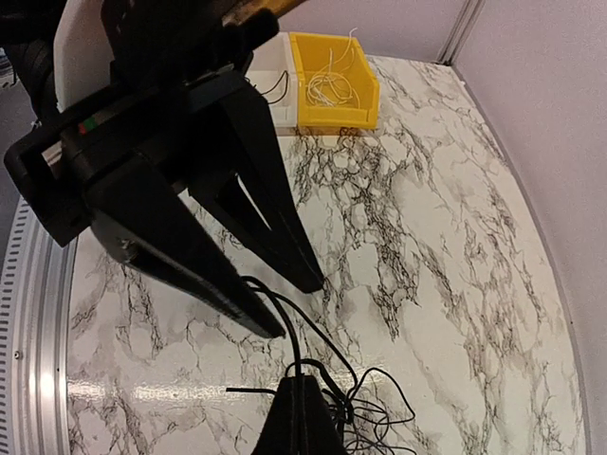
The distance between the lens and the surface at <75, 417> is 26.2 centimetres.
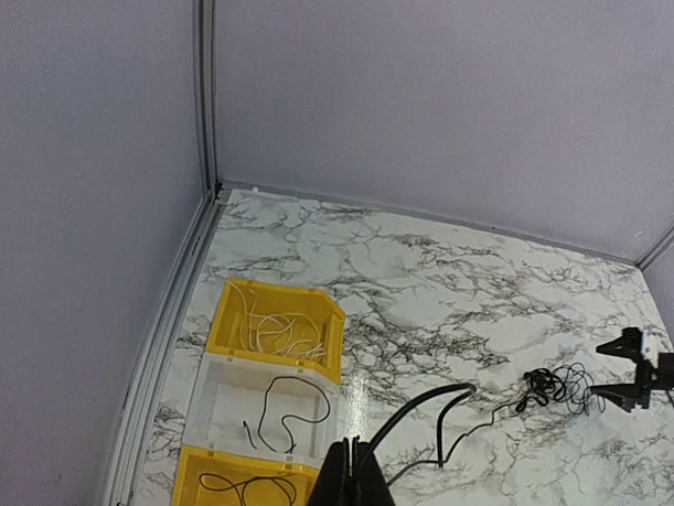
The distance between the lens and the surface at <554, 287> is 71.3 centimetres.
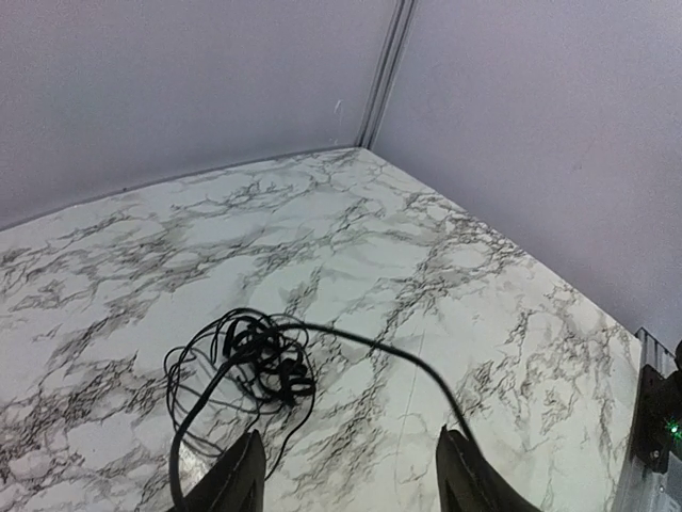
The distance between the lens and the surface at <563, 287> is 53.4 centimetres.
